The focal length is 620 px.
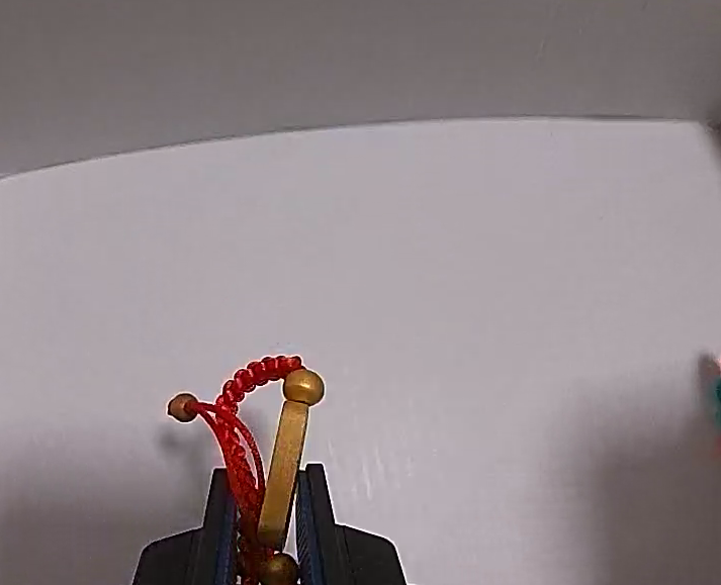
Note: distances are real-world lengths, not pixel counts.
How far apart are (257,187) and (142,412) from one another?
0.272 ft

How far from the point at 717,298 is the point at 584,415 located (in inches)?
3.34

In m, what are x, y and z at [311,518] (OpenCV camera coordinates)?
(-0.007, 0.037, 0.096)

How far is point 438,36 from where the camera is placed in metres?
0.184

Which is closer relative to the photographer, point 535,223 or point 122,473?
point 122,473

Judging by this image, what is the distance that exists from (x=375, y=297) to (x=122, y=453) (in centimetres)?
9.0

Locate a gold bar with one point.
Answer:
(282, 447)

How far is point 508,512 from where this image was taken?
0.177m

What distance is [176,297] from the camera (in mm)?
185

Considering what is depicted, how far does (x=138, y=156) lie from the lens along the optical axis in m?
0.201

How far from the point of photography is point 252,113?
199 millimetres

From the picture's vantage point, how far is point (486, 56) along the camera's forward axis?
0.646 feet

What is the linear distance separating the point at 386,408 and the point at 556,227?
0.093m

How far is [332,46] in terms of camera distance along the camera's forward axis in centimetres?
17.9

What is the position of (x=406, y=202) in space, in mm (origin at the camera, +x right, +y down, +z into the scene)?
(16, -31, 211)

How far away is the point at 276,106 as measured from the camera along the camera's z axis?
199mm

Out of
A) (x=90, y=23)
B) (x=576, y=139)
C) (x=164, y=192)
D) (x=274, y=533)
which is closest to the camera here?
(x=274, y=533)

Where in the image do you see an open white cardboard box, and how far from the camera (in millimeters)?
(370, 33), 177 millimeters

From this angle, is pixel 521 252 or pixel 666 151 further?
pixel 666 151
